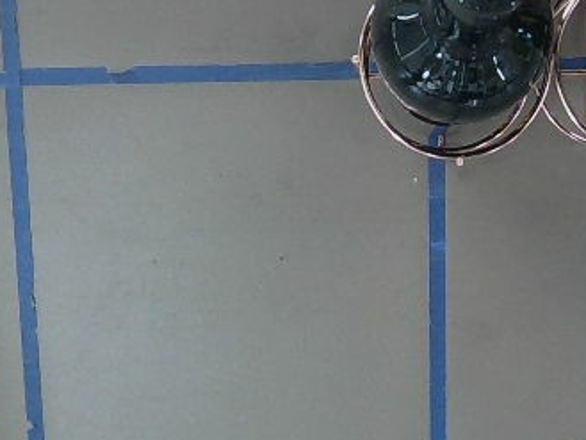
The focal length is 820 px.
What depth would a depth sensor at the camera report for point (x=476, y=337)? -> 48.6 centimetres
What's the distance from my viewpoint to point (x=79, y=342)? -> 51.8 centimetres
the depth at point (x=287, y=116)? -> 48.3 centimetres
Do you think point (x=447, y=82) or point (x=577, y=18) is closer to the camera? -> Point (x=447, y=82)
Camera-to-point (x=24, y=196) range? -> 51.0 centimetres
Report the depth value at point (x=474, y=211). -> 47.6 centimetres
How far are point (x=24, y=196) and point (x=79, y=342) from each other? -> 9.2 centimetres
Could you tell me how far apart point (x=447, y=82) and point (x=474, y=211) really are? -> 18.9 centimetres
